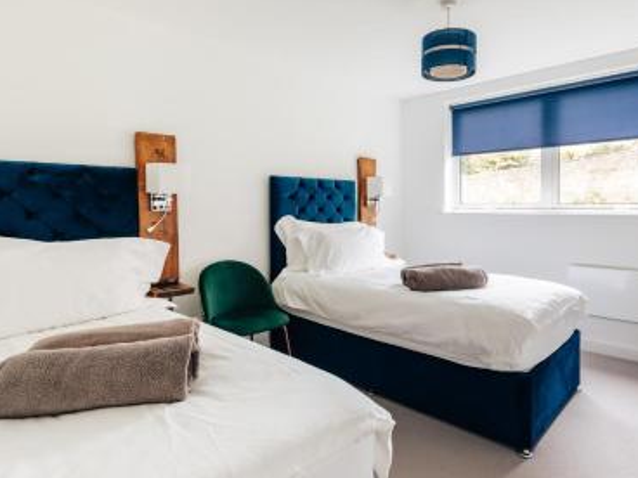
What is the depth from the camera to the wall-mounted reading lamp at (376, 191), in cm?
405.5
